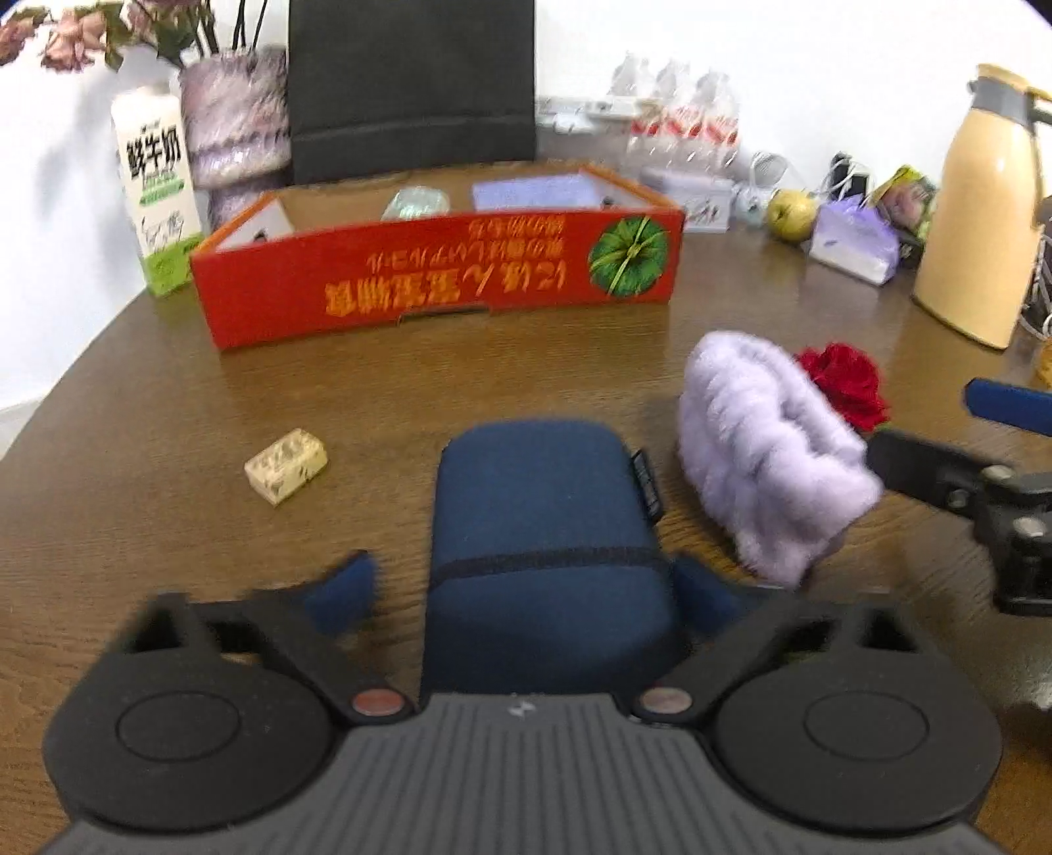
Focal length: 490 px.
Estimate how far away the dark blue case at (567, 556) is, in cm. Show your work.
True size ≈ 6.7 cm
Edges: (431, 561), (663, 553)
Apparent size = √((663 − 431)² + (561 − 553)²) = 232 px
Distance = focal length × true size ÷ apparent size = 490 × 6.7 ÷ 232 = 14.2 cm
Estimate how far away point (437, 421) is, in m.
0.23
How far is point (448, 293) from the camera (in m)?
0.30
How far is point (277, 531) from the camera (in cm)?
17.2
